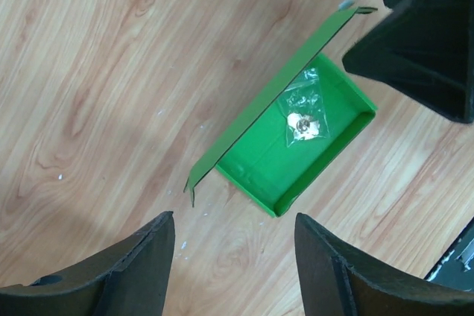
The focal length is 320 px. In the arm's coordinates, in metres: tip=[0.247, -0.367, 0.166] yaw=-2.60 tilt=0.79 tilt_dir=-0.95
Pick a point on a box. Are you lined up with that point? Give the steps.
Box: pixel (271, 169)
Going straight down, the gripper lands at: (246, 184)
Gap right in the image ≈ 0.022 m
Gap up in the image ≈ 0.014 m
Image right, in the arm's axes = (cos(yaw), sin(yaw)) = (cos(-2.60), sin(-2.60)) = (-0.857, -0.516)
Image up, in the arm's axes = (-sin(yaw), cos(yaw)) = (0.516, -0.857)
Move = gap right · image right + gap up · image up = 0.022 · (-0.857, -0.516) + 0.014 · (0.516, -0.857) = (-0.012, -0.023) m
Target = tip + move = (0.247, -0.367) + (-0.012, -0.023) = (0.235, -0.390) m
Length of the move = √((-0.012)² + (-0.023)²) = 0.026 m
Lined up (within 0.02 m)? 0.026 ≥ 0.02, so no
